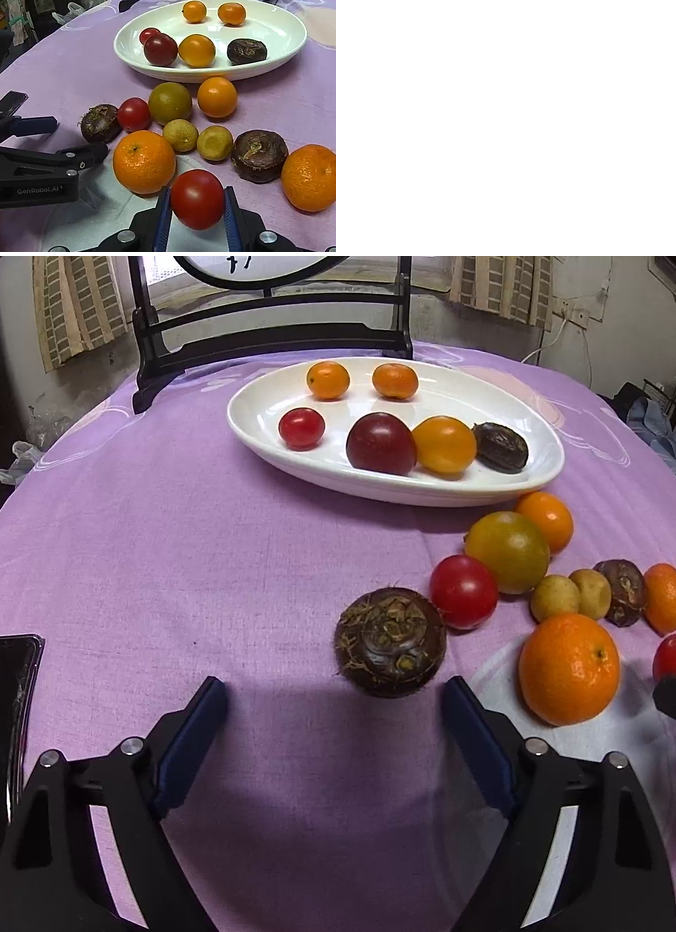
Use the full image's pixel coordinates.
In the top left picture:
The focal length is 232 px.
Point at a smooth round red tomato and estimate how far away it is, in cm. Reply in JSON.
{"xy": [197, 199], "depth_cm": 10.5}
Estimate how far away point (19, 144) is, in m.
0.22
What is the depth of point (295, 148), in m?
0.18
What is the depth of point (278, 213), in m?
0.14
